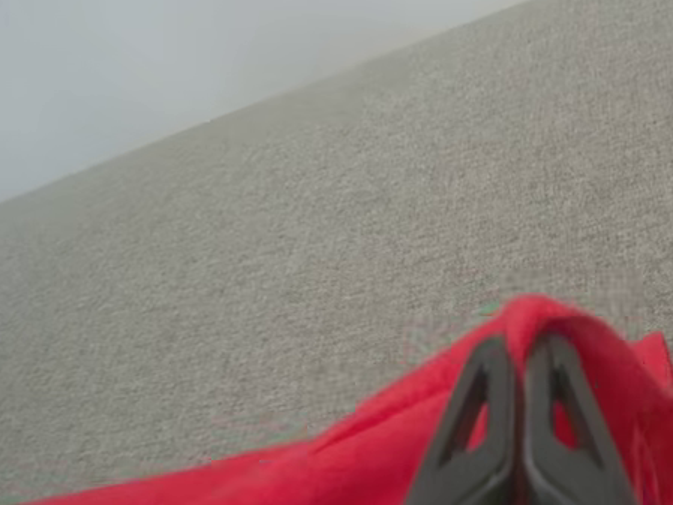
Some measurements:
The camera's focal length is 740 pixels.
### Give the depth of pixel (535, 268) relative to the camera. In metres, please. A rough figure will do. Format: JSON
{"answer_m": 0.18}

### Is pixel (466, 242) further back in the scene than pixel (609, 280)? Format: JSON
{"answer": true}

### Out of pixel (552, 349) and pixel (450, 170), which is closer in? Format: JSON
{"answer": "pixel (552, 349)"}

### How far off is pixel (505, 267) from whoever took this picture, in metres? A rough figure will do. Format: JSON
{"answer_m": 0.19}

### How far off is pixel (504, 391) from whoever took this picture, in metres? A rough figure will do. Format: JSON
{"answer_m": 0.09}

